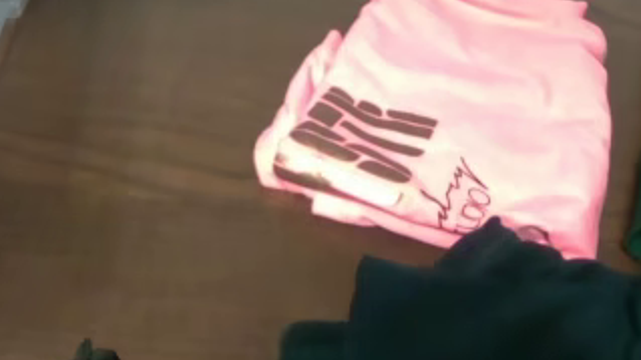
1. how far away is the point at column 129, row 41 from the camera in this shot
44 centimetres.
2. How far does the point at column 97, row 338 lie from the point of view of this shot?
28 centimetres.
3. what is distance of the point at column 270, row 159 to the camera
33 centimetres.
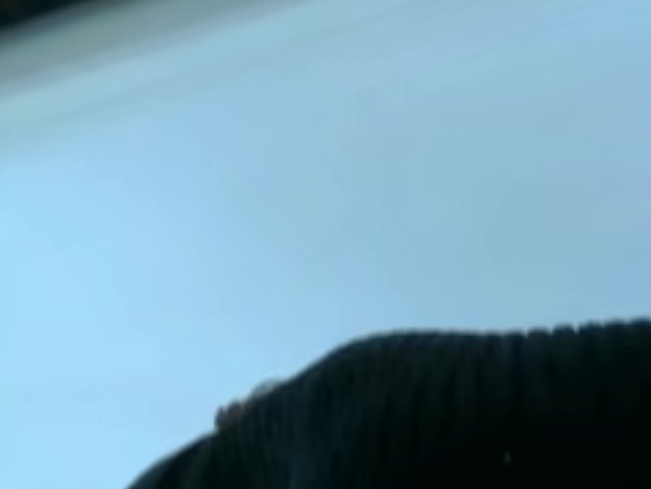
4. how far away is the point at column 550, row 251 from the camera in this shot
40 centimetres.
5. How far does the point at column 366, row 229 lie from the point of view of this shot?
39 centimetres.
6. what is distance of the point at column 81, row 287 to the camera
41 centimetres.
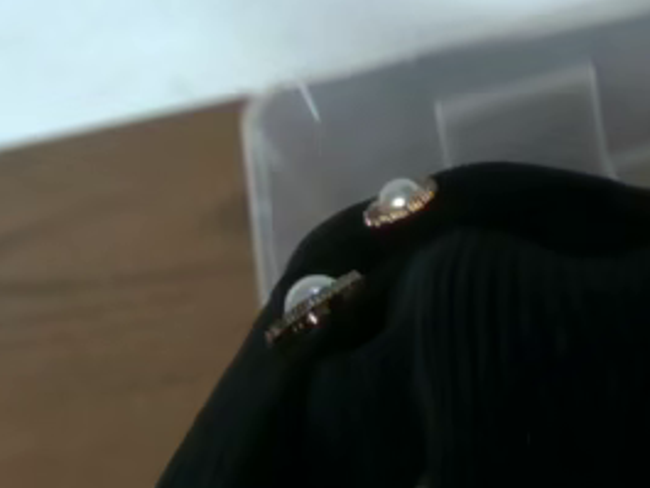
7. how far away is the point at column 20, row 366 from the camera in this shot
54 centimetres.
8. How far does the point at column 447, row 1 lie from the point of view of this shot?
52 centimetres.
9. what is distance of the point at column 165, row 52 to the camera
56 centimetres.
